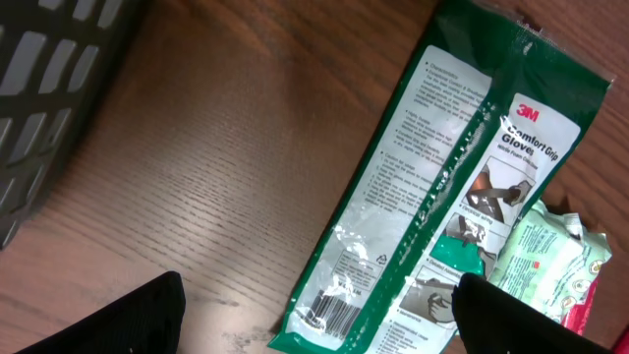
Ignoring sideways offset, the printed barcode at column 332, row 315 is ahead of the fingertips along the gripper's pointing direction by 11 centimeters.
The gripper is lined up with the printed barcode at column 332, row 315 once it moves 1 centimeter to the right and 14 centimeters down.
